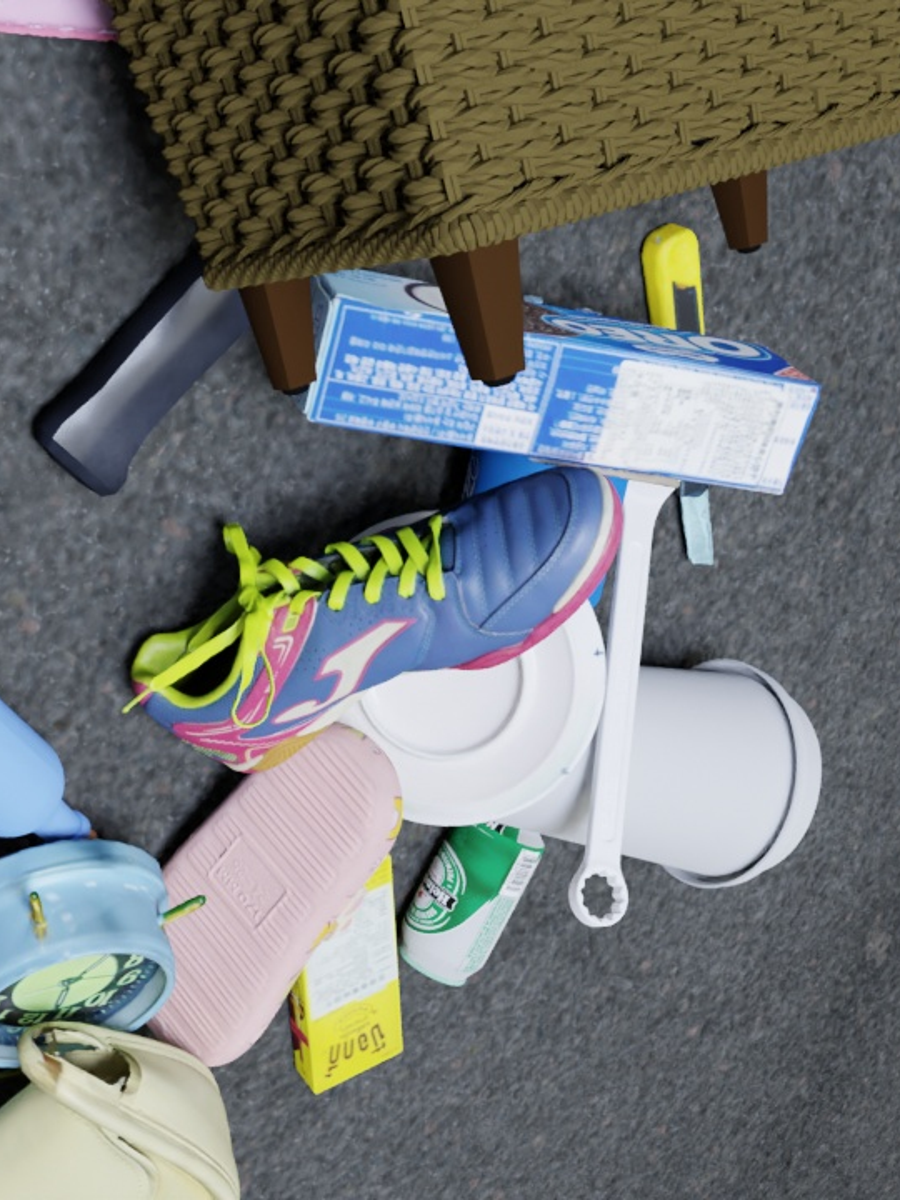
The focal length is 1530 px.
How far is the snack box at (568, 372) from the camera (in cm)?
66.2
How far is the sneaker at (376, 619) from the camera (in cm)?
65.9
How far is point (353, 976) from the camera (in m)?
0.848
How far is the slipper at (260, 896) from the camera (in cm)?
76.5
